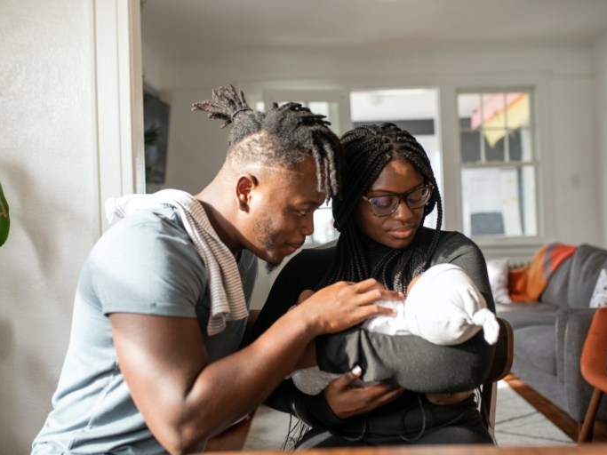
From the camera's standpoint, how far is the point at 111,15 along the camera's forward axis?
6.94 feet

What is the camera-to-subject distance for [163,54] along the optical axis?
672cm

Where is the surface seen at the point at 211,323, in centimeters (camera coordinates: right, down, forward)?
(-17, 18, 115)

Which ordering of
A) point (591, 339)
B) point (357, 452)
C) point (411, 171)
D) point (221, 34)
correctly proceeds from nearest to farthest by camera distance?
point (357, 452) < point (411, 171) < point (591, 339) < point (221, 34)

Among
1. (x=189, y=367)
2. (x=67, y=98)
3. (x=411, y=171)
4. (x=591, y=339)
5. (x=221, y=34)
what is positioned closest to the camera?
(x=189, y=367)

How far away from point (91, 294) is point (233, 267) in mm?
270

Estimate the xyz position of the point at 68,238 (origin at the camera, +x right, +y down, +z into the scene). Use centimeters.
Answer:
(-84, 4, 218)

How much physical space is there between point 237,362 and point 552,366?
10.5 ft

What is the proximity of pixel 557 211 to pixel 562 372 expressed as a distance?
150 inches

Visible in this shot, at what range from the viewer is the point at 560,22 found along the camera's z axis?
615cm

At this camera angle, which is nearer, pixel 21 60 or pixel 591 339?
pixel 21 60

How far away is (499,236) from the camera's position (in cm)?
700

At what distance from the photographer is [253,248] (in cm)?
127

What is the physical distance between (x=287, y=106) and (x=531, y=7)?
511 centimetres

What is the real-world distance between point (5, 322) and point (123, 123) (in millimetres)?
829

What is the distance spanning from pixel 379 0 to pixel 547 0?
1518mm

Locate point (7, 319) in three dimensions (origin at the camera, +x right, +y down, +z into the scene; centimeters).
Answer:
(-106, 33, 218)

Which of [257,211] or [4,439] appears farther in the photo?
[4,439]

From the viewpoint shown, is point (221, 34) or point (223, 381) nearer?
point (223, 381)

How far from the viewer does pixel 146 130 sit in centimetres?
585

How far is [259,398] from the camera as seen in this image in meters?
1.01

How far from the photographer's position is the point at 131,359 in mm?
964

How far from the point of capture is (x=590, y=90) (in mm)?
6954
